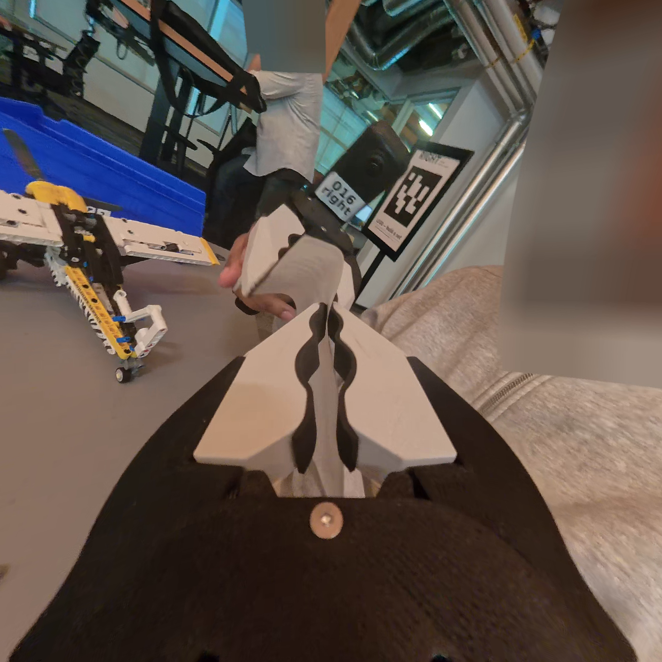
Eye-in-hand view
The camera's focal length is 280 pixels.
camera range gap the surface at (192,180) over the surface at (168,432) - 188.9cm.
distance camera to the surface at (101,395) - 23.8cm.
measured depth of the surface at (441,368) - 30.6cm.
estimated depth of the surface at (411,135) - 367.8cm.
the surface at (42,301)/the surface at (491,90) farther from lens - The surface at (491,90).
straight-line distance the surface at (192,180) to the surface at (441,368) - 227.1cm.
